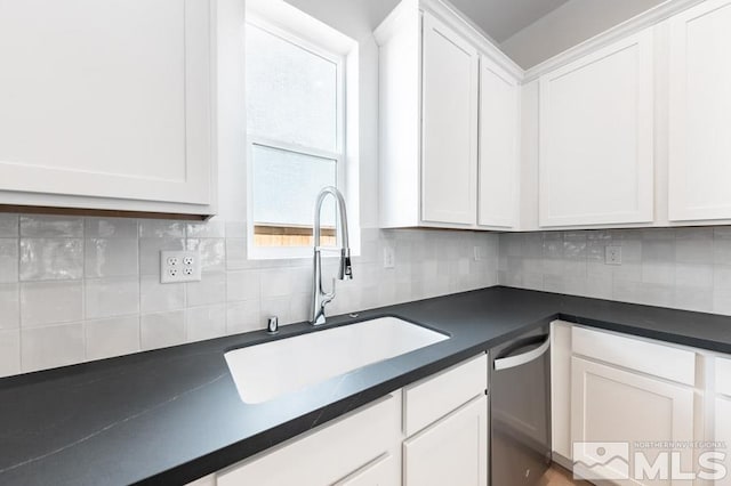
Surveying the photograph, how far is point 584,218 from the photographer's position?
1623mm

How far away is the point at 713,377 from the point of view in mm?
1087

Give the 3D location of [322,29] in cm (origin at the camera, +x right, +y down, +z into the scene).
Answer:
(-20, -101, 139)

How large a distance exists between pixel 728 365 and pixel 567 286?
92 centimetres

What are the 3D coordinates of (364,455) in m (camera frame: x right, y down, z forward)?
(0.00, 0.53, 0.74)

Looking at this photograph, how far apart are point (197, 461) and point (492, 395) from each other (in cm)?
101

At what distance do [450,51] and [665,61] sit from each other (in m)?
0.97

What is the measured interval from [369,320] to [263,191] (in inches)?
30.0

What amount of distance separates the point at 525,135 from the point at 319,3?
1.40m

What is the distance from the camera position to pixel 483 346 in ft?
3.45

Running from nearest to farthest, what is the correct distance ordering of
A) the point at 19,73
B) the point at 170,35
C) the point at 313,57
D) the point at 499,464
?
the point at 19,73 → the point at 170,35 → the point at 499,464 → the point at 313,57

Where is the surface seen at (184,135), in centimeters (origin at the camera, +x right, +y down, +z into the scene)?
(-46, -27, 75)

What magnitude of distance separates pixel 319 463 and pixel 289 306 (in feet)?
2.23

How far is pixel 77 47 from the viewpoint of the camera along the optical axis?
0.62m

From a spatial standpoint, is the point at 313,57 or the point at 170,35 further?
the point at 313,57

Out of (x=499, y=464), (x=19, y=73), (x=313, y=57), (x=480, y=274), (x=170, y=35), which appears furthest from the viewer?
(x=480, y=274)

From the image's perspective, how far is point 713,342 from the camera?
3.52ft

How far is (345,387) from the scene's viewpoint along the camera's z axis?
724 mm

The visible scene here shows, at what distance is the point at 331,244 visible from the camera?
1.55 m

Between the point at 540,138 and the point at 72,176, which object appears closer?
the point at 72,176

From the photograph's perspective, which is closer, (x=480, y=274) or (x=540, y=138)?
(x=540, y=138)

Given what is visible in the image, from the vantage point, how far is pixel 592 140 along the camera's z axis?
1.60 metres

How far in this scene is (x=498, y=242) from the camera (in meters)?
2.38
